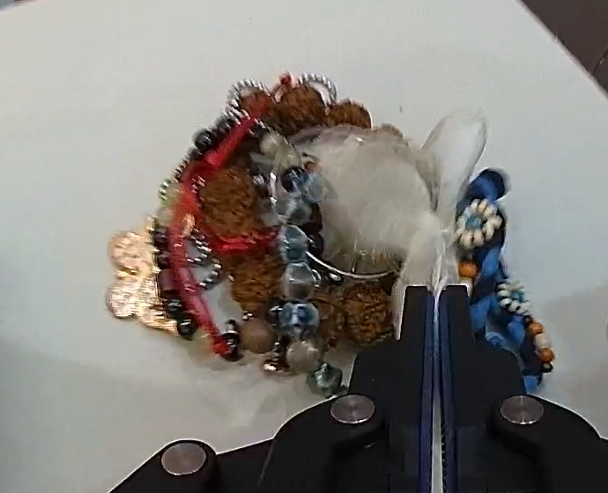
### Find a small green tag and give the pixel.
I can't tell, because I don't see any small green tag.

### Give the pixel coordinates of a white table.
(32, 122)

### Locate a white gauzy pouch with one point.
(380, 188)

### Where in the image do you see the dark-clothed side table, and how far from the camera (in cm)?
The camera can't see the dark-clothed side table from here.

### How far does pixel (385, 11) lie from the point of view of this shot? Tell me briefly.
24.0 centimeters.

